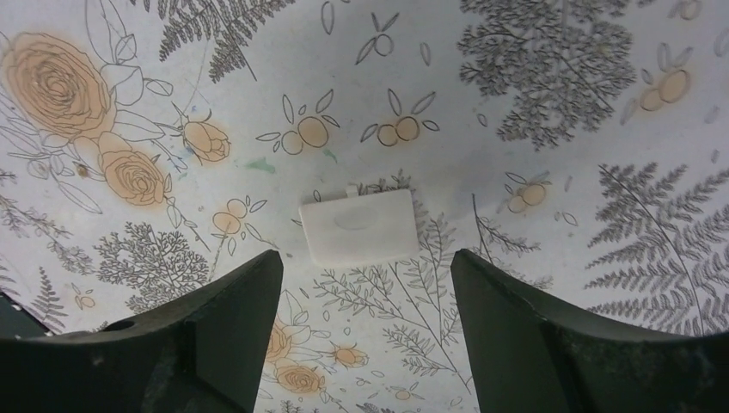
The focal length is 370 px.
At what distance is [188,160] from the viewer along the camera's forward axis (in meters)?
0.154

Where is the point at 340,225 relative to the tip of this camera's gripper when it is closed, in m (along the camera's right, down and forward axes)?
(-0.011, -0.012, 0.015)

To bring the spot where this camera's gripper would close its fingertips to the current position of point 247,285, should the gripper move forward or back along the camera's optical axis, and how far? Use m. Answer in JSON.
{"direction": "back", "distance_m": 0.042}

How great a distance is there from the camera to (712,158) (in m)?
0.144

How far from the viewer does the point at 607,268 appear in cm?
17.3

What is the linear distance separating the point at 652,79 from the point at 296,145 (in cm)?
13.3

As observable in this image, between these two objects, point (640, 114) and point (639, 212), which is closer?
point (640, 114)

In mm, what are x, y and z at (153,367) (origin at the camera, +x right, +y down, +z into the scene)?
(-36, 26, 62)

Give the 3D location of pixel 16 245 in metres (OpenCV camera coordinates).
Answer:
(-0.173, 0.017, 0.181)

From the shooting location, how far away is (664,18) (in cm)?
12.1

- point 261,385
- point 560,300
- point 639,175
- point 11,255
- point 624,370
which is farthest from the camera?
point 261,385

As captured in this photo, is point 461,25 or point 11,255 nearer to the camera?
point 461,25

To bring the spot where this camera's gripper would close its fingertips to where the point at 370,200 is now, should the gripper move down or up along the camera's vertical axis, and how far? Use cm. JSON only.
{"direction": "up", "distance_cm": 2.3}

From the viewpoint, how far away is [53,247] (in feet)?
0.592

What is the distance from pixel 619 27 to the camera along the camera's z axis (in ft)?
0.402

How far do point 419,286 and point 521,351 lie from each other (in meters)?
0.103

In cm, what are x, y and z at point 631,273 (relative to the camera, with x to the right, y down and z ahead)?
(12.5, 3.0, 17.4)

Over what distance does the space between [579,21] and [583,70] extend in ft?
0.055

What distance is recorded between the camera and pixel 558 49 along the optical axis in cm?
12.7

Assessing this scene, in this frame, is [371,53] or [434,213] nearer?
[371,53]

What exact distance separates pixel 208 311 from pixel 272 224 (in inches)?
3.37

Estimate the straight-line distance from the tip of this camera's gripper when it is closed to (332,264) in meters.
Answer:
0.034

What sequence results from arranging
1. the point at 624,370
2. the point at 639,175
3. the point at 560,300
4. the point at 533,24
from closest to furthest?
1. the point at 624,370
2. the point at 560,300
3. the point at 533,24
4. the point at 639,175

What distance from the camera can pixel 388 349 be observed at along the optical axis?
208 millimetres

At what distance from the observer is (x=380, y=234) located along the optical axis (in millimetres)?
162

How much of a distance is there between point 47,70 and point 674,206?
0.837ft

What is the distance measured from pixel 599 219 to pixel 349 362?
15.0 cm
